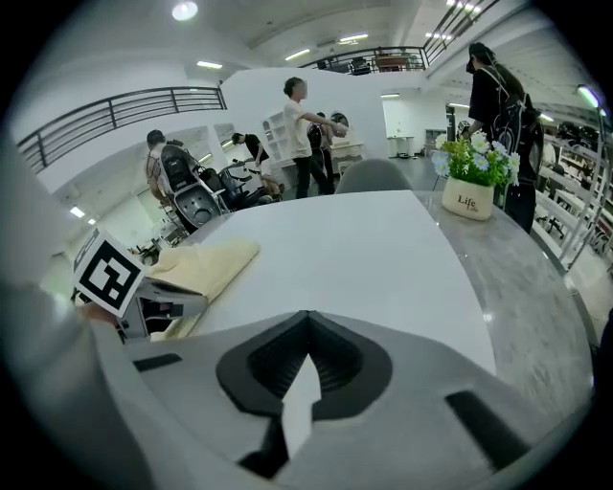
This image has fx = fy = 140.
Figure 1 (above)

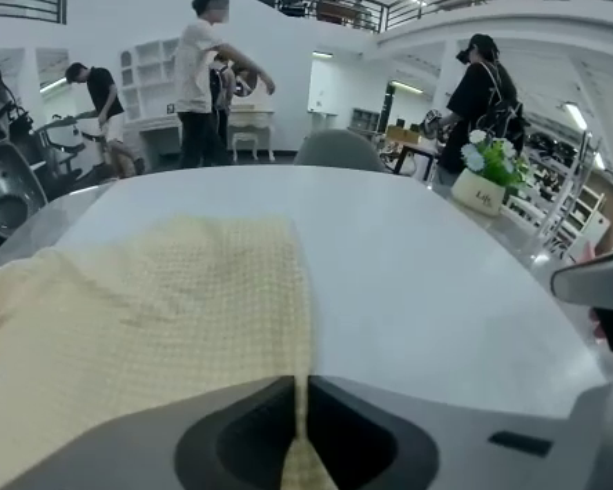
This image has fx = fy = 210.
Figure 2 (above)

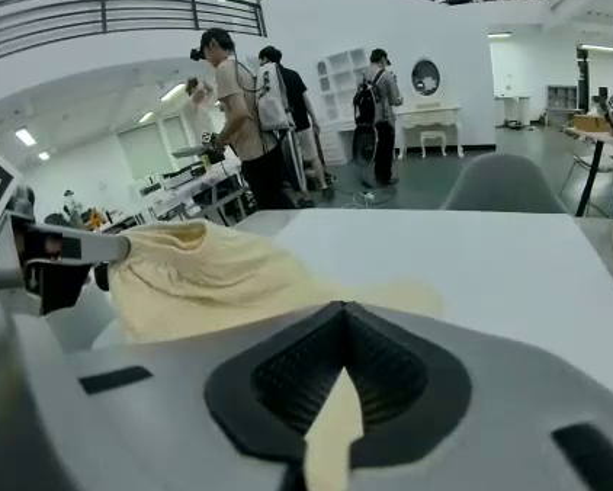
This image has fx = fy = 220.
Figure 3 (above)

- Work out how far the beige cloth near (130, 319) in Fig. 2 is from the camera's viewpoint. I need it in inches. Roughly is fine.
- 5 inches
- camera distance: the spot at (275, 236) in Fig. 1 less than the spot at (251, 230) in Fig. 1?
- Yes
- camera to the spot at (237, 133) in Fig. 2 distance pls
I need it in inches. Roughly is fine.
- 116 inches
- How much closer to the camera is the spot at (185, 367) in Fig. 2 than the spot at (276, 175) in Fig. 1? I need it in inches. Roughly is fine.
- 136 inches
